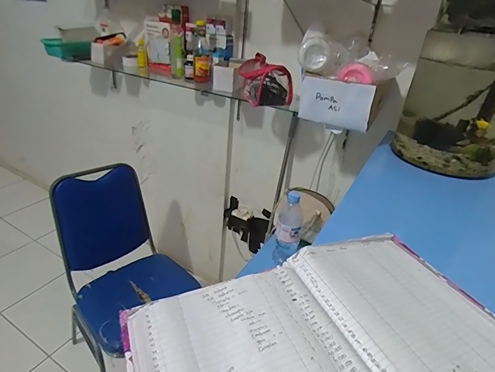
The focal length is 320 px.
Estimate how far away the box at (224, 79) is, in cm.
113.2
